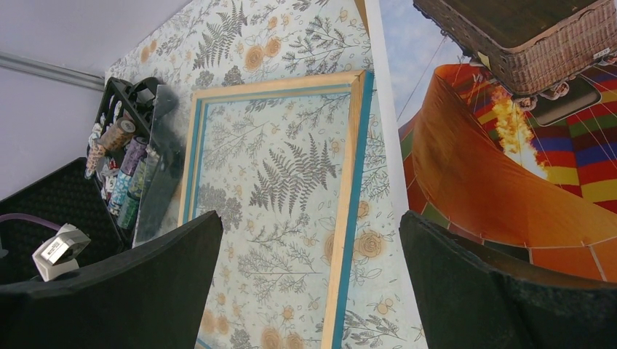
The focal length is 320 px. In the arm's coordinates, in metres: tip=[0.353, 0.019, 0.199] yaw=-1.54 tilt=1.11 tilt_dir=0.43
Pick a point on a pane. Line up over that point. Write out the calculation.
Pane: at (268, 181)
Where the gripper would land: (435, 212)
Error right in the image: about -0.226 m
Error up in the image: about 0.043 m
Image right, in the arm's axes = (cos(yaw), sin(yaw)) = (cos(-1.54), sin(-1.54)) = (0.031, -1.000)
Image up, in the arm's axes = (-sin(yaw), cos(yaw)) = (1.000, 0.031)
Move = error right * image right + error up * image up = -0.226 * (0.031, -1.000) + 0.043 * (1.000, 0.031) = (0.036, 0.227) m
Goal = tip + move = (0.353, 0.019) + (0.036, 0.227) = (0.389, 0.246) m
Distance to move = sqrt(0.036^2 + 0.227^2) = 0.230 m
Lined up to begin with (within 0.02 m)? 0.230 >= 0.02, so no
